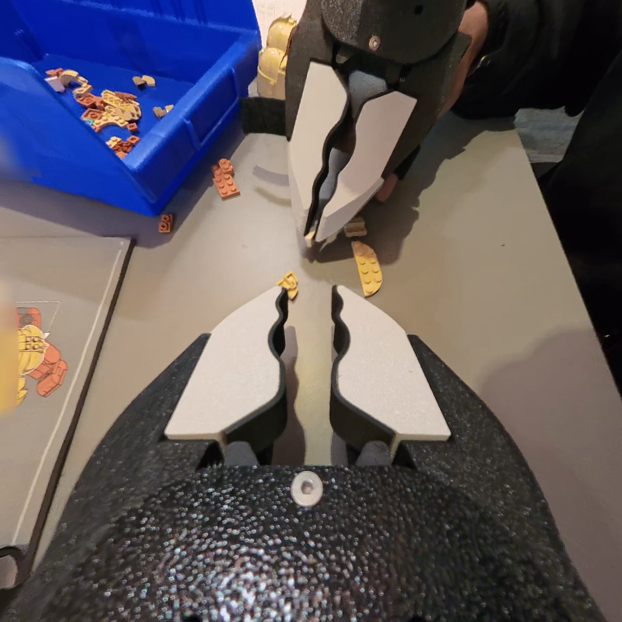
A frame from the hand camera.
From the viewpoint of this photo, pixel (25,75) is 0.116 meters away.
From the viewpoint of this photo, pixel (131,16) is 0.256 meters away.
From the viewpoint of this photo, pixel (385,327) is 0.097 meters away.
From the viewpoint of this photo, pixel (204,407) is 0.068 meters away.
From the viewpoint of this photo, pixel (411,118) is 0.143 meters away.
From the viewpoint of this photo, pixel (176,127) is 0.182 meters away.
